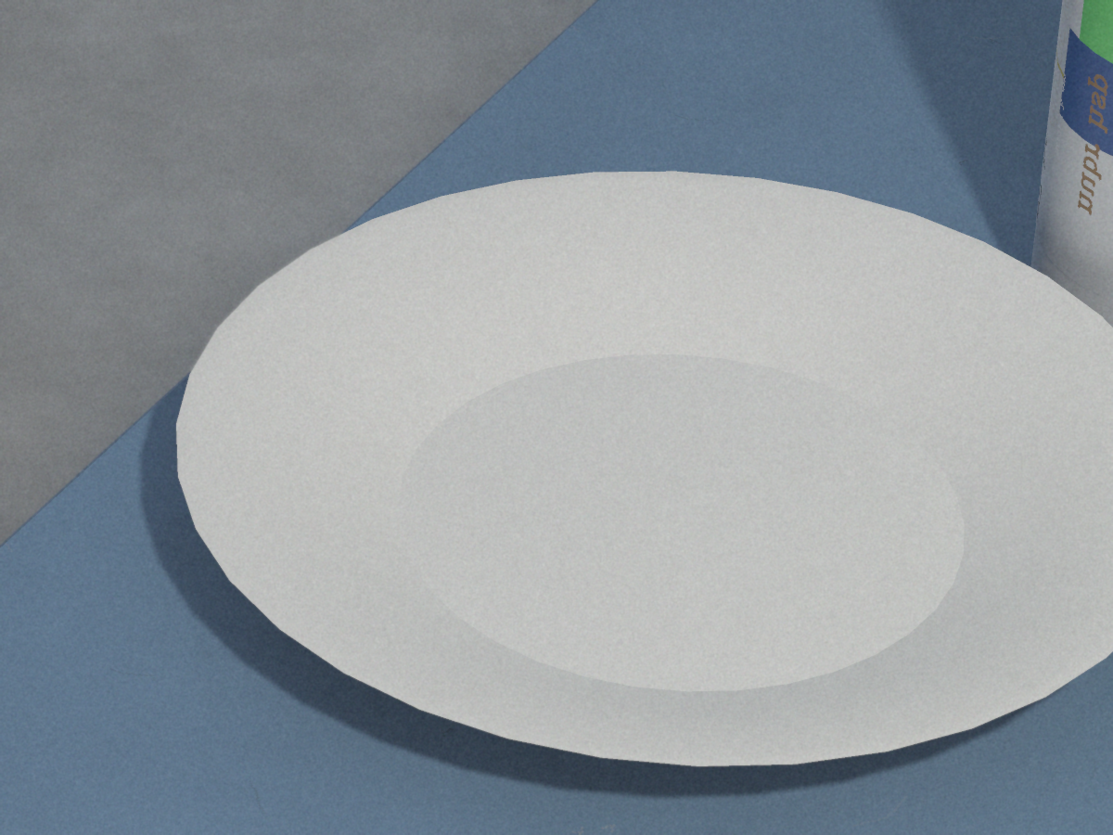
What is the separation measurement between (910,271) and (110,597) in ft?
0.511

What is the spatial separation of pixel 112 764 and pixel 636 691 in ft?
0.269

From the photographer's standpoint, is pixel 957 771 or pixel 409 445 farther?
pixel 409 445

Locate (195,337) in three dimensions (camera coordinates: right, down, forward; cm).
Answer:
(-17.3, -3.8, 222.7)

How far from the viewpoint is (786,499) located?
771mm

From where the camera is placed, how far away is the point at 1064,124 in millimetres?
799

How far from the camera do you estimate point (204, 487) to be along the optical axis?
2.435ft

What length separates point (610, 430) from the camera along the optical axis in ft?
2.574

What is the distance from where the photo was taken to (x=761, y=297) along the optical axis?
0.809m

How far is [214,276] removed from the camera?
227.1cm

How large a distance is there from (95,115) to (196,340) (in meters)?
0.211

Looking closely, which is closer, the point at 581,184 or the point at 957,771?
the point at 957,771

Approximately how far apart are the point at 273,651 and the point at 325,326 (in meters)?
0.073

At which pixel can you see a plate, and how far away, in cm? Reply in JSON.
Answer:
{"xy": [667, 468], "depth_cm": 77.7}

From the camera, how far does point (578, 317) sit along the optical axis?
80.6 centimetres

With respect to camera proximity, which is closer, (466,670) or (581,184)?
(466,670)

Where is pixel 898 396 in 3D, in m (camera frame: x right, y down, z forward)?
(0.058, -0.004, 0.793)

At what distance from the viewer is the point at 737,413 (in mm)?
790
